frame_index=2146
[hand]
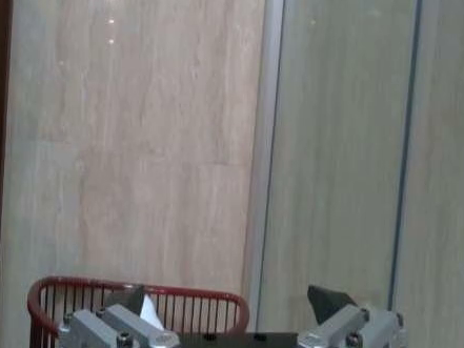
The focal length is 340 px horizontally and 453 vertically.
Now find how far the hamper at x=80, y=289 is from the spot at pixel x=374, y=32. 23.5 inches
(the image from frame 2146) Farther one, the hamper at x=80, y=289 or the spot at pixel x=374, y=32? the hamper at x=80, y=289
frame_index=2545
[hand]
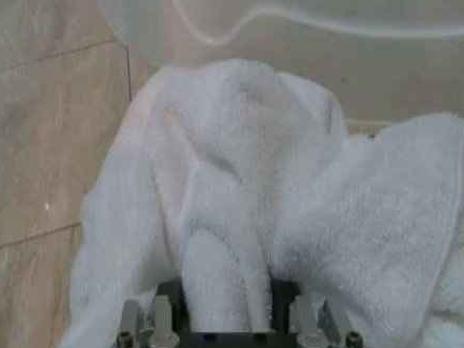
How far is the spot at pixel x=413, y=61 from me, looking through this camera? 15.1 inches
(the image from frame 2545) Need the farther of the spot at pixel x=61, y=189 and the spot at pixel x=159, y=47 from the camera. the spot at pixel x=159, y=47
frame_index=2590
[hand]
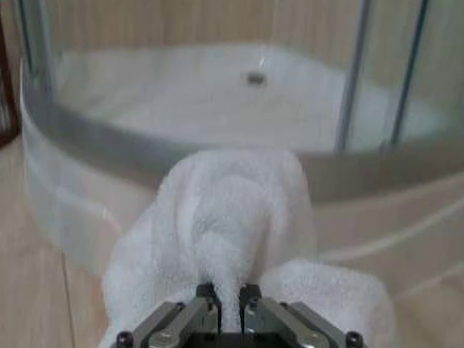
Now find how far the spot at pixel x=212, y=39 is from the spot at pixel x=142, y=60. 10.7 inches
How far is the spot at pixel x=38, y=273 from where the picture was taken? 22.3 inches
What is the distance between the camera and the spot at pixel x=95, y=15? 40.1 inches
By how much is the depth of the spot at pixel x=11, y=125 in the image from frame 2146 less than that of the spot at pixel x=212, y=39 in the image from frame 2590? 23.8 inches
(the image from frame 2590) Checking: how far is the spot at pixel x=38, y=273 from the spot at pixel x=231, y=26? 35.9 inches
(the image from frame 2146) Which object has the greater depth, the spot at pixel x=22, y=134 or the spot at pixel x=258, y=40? the spot at pixel x=258, y=40
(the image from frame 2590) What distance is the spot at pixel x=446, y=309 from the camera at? 23.3 inches
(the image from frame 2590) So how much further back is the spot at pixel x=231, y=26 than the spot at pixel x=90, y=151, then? 28.8 inches
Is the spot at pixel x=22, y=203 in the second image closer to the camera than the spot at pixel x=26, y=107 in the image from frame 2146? yes
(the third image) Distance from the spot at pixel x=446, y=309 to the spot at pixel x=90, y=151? 24.0 inches
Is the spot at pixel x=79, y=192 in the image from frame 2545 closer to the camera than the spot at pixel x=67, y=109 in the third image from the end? yes
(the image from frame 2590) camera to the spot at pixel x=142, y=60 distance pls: 42.8 inches
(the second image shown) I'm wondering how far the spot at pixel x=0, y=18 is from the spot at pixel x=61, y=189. 19.0 inches
